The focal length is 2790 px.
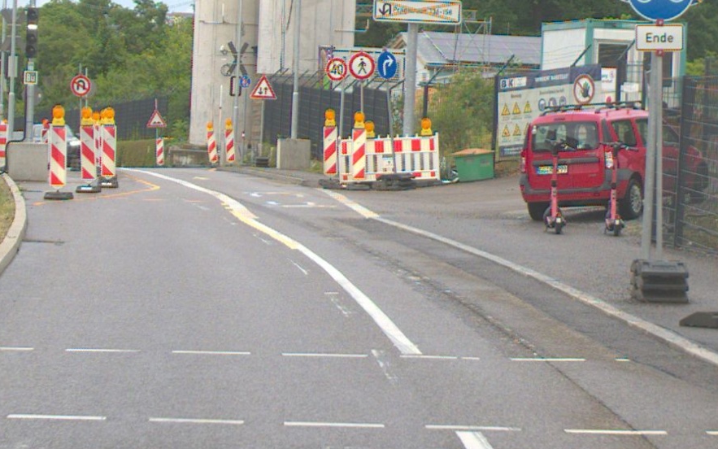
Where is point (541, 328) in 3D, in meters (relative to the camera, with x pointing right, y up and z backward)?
(1.36, -0.77, -20.83)

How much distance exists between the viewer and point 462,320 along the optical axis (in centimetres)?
2140

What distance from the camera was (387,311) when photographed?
22128 mm

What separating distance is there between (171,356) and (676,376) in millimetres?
3157

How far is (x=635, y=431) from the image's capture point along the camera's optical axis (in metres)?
14.2

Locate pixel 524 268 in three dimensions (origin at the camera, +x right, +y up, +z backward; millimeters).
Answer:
(1677, -438, -28400)

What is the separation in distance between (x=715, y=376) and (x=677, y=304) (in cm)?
629

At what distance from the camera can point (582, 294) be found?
2468cm

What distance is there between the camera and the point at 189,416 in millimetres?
14255

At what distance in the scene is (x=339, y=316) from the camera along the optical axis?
21477mm

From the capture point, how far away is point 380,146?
58732 mm

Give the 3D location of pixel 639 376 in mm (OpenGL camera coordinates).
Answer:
(1732, -928, -17261)

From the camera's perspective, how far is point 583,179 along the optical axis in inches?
1502

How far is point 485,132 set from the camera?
66.8m
